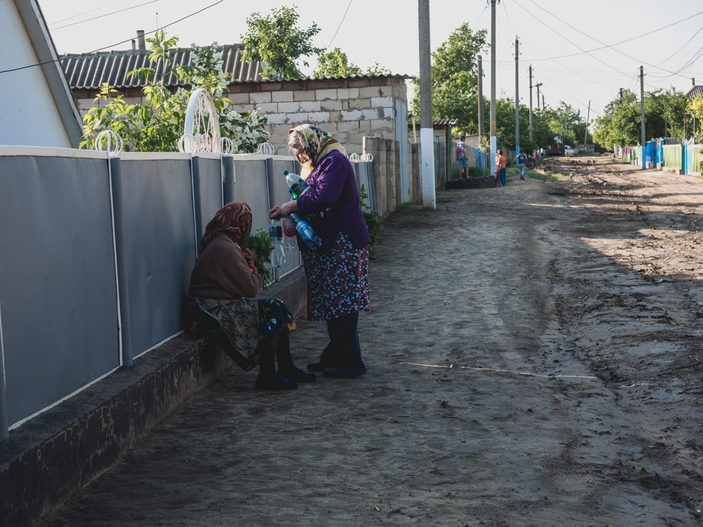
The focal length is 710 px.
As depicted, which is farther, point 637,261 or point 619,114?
point 619,114

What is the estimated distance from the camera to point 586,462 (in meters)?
3.46

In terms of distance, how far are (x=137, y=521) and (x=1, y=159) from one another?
4.97 feet

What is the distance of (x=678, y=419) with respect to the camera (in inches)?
160

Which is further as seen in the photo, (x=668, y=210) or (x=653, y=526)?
(x=668, y=210)

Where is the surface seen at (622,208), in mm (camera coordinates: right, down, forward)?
(6725, -1369, 17609)

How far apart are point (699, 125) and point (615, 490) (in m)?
50.1

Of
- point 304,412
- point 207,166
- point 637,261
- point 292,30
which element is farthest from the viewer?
point 292,30

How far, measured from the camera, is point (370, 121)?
55.9ft

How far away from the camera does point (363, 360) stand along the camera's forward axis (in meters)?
5.52

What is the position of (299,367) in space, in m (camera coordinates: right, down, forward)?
(-0.39, 0.77, 5.25)

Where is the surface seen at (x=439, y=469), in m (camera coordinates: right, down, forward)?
(0.42, 0.98, 3.38)

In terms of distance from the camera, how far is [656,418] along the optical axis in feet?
13.6

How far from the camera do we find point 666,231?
1291cm

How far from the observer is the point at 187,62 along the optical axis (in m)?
24.7

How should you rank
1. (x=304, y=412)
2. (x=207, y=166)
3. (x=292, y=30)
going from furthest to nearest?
(x=292, y=30) → (x=207, y=166) → (x=304, y=412)

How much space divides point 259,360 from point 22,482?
204 centimetres

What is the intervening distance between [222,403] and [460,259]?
6.36 meters

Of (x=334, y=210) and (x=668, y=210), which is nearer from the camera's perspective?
(x=334, y=210)

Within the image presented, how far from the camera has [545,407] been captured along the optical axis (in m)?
4.29

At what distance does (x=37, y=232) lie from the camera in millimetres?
2967

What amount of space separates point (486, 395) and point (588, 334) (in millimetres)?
2068

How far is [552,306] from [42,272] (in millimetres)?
5511
